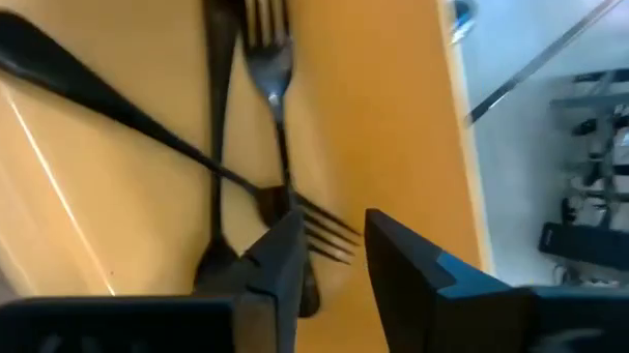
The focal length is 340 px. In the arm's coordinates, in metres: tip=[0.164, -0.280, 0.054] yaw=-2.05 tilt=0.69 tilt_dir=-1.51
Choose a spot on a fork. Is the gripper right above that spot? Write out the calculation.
Fork: at (10, 43)
Where the gripper would land: (251, 203)
Offset right in the image ≈ -0.085 m
Offset up in the image ≈ 0.056 m
Image right, in the arm's axes = (cos(yaw), sin(yaw)) = (cos(-2.05), sin(-2.05)) = (-0.461, -0.887)
Image up, in the arm's axes = (-sin(yaw), cos(yaw)) = (0.887, -0.461)
Move = offset right × image right + offset up × image up = -0.085 × (-0.461, -0.887) + 0.056 × (0.887, -0.461) = (0.089, 0.050) m
Goal = tip + move = (0.164, -0.280) + (0.089, 0.050) = (0.253, -0.230) m
Length of the move = √(0.089² + 0.050²) = 0.102 m
Lined up (within 0.02 m)? 0.102 ≥ 0.02, so no
